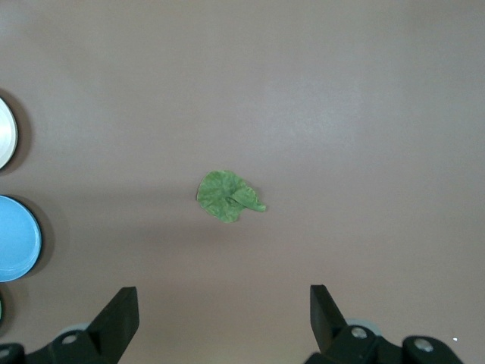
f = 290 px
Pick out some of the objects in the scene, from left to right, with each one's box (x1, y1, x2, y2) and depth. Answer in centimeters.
- blue plate: [0, 196, 42, 282]; 65.7 cm
- white plate: [0, 99, 17, 169]; 61.7 cm
- green leaf: [197, 171, 266, 223]; 63.4 cm

